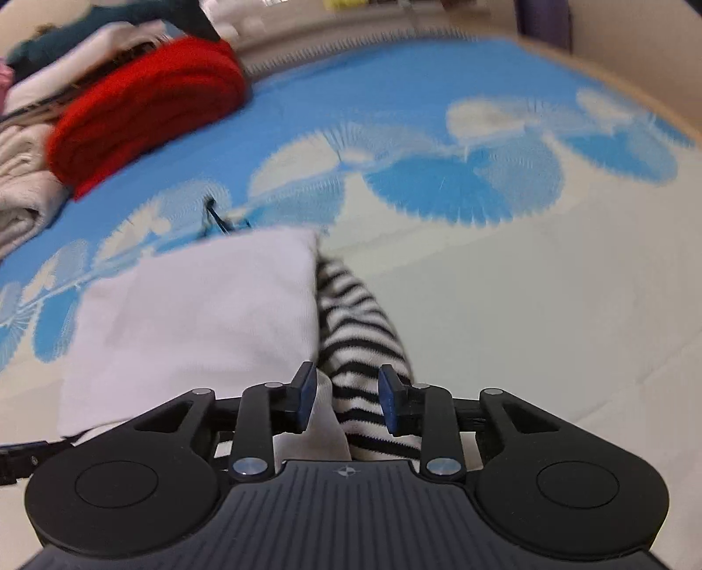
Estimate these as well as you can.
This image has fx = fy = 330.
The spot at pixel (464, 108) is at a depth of 46.1 centimetres.
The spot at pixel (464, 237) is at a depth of 29.0 centimetres.
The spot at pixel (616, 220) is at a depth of 26.2 centimetres.
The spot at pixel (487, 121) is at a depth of 42.4 centimetres.
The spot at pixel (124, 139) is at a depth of 62.4 centimetres.
